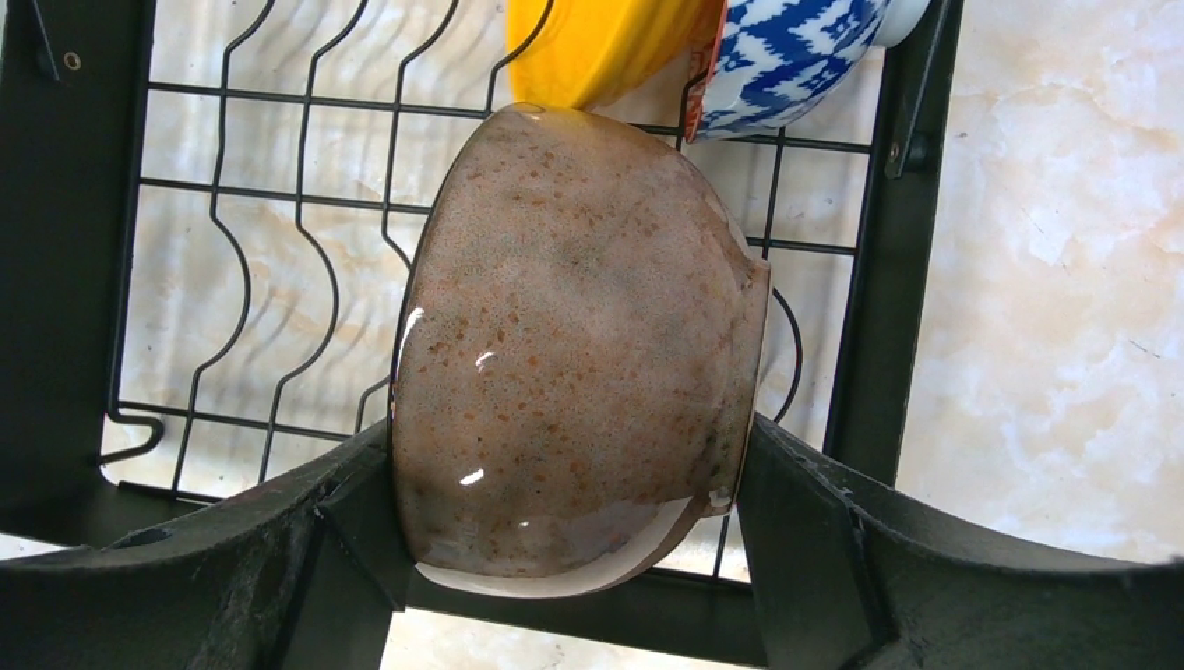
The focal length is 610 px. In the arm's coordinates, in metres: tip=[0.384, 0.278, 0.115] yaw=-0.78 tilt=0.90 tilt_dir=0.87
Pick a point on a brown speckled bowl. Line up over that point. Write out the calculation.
Brown speckled bowl: at (581, 351)
Where the gripper would land: (576, 422)
Error right in the picture ≈ 0.006 m
Error up in the picture ≈ 0.017 m
Picture right, in the arm's axes = (cos(yaw), sin(yaw)) = (cos(-0.78), sin(-0.78)) = (0.711, -0.703)
Picture up, in the arm's axes = (-sin(yaw), cos(yaw)) = (0.703, 0.711)
Move = error right × picture right + error up × picture up = 0.006 × (0.711, -0.703) + 0.017 × (0.703, 0.711) = (0.016, 0.008) m
New position = tip + move = (0.384, 0.278) + (0.016, 0.008) = (0.400, 0.286) m
Distance to move = √(0.016² + 0.008²) = 0.018 m
Lined up before the move (within 0.02 m)? 0.018 < 0.02, so yes
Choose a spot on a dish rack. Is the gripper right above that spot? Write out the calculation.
Dish rack: at (895, 279)
Where the gripper would land: (576, 422)
Error right in the picture ≈ 0.092 m
Error up in the picture ≈ 0.041 m
Picture right, in the arm's axes = (cos(yaw), sin(yaw)) = (cos(-0.78), sin(-0.78)) = (0.711, -0.703)
Picture up, in the arm's axes = (-sin(yaw), cos(yaw)) = (0.703, 0.711)
Move = error right × picture right + error up × picture up = 0.092 × (0.711, -0.703) + 0.041 × (0.703, 0.711) = (0.094, -0.036) m
New position = tip + move = (0.384, 0.278) + (0.094, -0.036) = (0.478, 0.242) m
Distance to move = √(0.094² + (-0.036)²) = 0.101 m
Lined up (within 0.02 m)? 0.101 ≥ 0.02, so no
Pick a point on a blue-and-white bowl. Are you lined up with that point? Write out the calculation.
Blue-and-white bowl: at (789, 56)
Where the gripper would land: (576, 422)
Error right in the picture ≈ 0.051 m
Error up in the picture ≈ 0.089 m
Picture right, in the arm's axes = (cos(yaw), sin(yaw)) = (cos(-0.78), sin(-0.78)) = (0.711, -0.703)
Picture up, in the arm's axes = (-sin(yaw), cos(yaw)) = (0.703, 0.711)
Move = error right × picture right + error up × picture up = 0.051 × (0.711, -0.703) + 0.089 × (0.703, 0.711) = (0.099, 0.027) m
New position = tip + move = (0.384, 0.278) + (0.099, 0.027) = (0.483, 0.305) m
Distance to move = √(0.099² + 0.027²) = 0.103 m
Lined up (within 0.02 m)? 0.103 ≥ 0.02, so no
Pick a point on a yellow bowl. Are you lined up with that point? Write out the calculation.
Yellow bowl: at (608, 42)
Where the gripper would land: (576, 422)
Error right in the picture ≈ 0.008 m
Error up in the picture ≈ 0.089 m
Picture right, in the arm's axes = (cos(yaw), sin(yaw)) = (cos(-0.78), sin(-0.78)) = (0.711, -0.703)
Picture up, in the arm's axes = (-sin(yaw), cos(yaw)) = (0.703, 0.711)
Move = error right × picture right + error up × picture up = 0.008 × (0.711, -0.703) + 0.089 × (0.703, 0.711) = (0.068, 0.058) m
New position = tip + move = (0.384, 0.278) + (0.068, 0.058) = (0.452, 0.336) m
Distance to move = √(0.068² + 0.058²) = 0.089 m
Lined up (within 0.02 m)? 0.089 ≥ 0.02, so no
